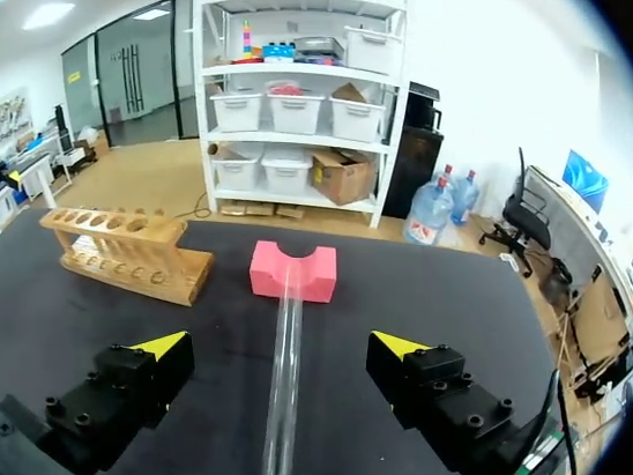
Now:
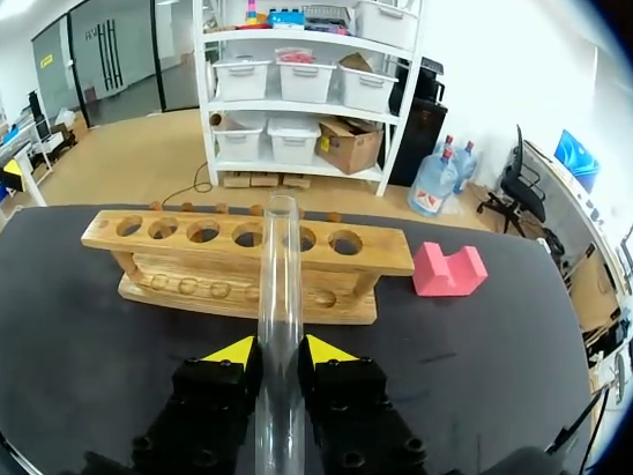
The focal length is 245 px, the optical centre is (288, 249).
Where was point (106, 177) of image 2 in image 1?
[119, 195]
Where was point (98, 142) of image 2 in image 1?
[117, 162]
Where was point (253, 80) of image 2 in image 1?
[247, 112]
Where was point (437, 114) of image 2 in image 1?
[432, 142]
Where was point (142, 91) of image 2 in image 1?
[164, 117]
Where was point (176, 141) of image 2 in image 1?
[186, 168]
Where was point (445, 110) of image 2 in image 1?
[441, 137]
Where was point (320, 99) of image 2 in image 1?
[309, 131]
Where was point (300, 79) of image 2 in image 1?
[290, 110]
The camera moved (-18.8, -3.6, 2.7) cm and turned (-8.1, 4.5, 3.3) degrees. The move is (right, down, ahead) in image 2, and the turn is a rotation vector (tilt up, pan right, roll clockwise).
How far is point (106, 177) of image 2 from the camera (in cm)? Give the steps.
Same point in image 1: (119, 195)
Lens distortion: too large to triangulate
Estimated depth: about 167.5 cm
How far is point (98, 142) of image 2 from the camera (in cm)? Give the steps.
Same point in image 1: (117, 162)
Lens distortion: too large to triangulate
Estimated depth: about 216.9 cm
